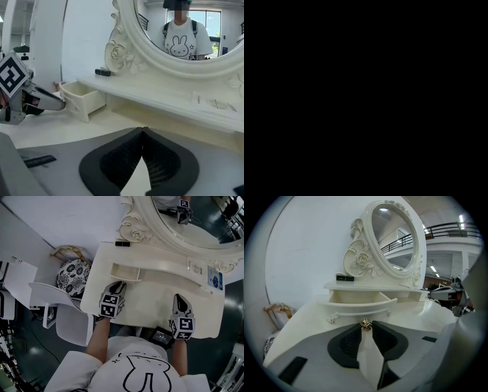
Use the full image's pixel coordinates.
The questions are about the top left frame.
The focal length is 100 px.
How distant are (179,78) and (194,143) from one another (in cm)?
21.5

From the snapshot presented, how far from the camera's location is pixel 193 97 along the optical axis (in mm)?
198

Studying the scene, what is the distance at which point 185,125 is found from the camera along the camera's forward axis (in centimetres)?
24.3

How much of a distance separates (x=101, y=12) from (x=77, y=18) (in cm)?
29.8

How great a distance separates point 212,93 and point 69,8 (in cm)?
112.5

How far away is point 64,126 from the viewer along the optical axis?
0.261 meters

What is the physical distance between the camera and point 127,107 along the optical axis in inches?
13.58

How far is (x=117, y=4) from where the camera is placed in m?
0.282

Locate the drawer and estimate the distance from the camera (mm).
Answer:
(83, 99), 252 mm

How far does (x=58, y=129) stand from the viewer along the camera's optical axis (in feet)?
0.812

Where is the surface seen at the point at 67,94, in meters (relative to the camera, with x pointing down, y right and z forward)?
(-0.006, -0.154, 0.272)

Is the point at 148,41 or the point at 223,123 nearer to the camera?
the point at 223,123

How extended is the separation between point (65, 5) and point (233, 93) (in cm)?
128.7

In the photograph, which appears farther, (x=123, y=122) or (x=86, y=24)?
(x=86, y=24)

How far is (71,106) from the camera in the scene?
28.1 cm

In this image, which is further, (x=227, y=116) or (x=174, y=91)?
(x=174, y=91)

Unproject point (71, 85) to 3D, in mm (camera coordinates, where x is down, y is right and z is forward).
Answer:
(-38, -182, 345)

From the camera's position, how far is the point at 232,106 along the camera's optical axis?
14.3 cm
